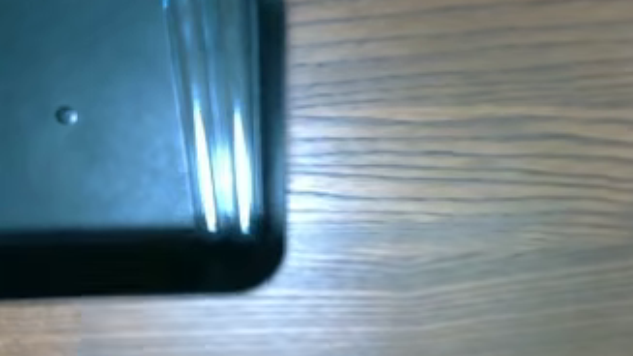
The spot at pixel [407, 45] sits 28 centimeters from the camera.
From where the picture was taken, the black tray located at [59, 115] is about 27 centimeters away.
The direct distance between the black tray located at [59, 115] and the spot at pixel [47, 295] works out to 8 centimeters.
